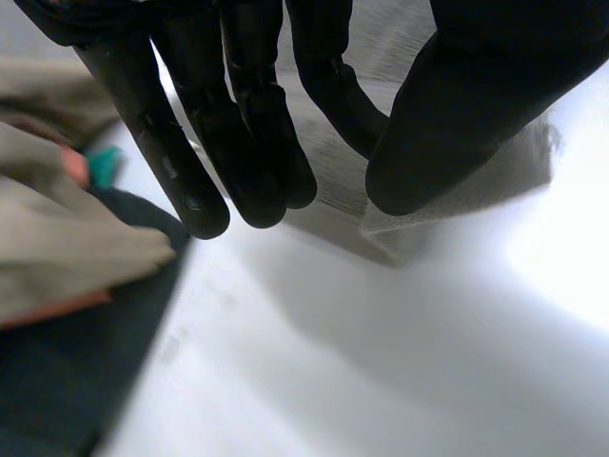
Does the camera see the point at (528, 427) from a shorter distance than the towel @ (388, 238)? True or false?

True

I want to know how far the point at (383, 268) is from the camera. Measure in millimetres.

199 mm

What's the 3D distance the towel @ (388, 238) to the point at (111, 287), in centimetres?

19.0 cm

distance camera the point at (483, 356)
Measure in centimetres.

17.0 cm

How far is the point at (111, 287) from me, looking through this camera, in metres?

0.256 m

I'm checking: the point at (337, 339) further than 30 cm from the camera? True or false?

False

